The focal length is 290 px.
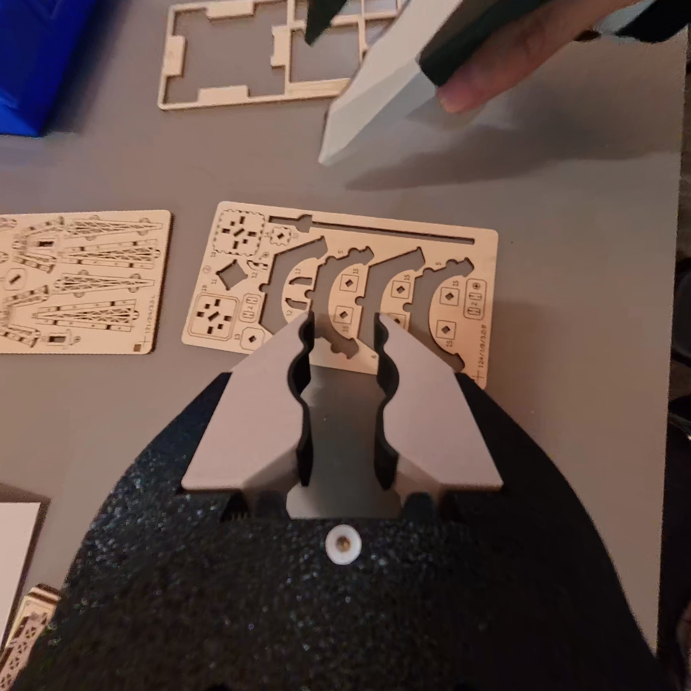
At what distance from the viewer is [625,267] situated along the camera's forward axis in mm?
155

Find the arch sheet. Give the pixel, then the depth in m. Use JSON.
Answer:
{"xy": [389, 239], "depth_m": 0.167}

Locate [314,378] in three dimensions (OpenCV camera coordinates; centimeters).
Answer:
(-1.7, 1.8, 15.6)

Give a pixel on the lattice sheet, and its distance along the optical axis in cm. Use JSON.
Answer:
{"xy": [86, 280], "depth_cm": 17.4}

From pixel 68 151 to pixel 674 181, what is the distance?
14.76 inches

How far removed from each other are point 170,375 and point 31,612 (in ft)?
0.406

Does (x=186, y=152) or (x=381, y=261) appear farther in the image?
(x=186, y=152)

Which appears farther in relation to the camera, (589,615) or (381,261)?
(381,261)

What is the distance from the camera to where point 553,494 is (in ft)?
0.202

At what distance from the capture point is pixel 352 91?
116 millimetres

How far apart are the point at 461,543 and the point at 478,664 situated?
1.4 cm

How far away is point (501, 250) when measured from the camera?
6.39 inches

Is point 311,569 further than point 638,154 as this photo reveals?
No

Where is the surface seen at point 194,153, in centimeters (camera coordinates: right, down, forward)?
(-9.9, -12.5, 18.9)

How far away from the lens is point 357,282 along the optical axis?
0.539ft

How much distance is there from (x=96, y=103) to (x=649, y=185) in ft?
1.167

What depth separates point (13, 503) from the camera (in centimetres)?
14.5

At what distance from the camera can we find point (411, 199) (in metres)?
0.172

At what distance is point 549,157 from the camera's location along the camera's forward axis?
0.171 meters
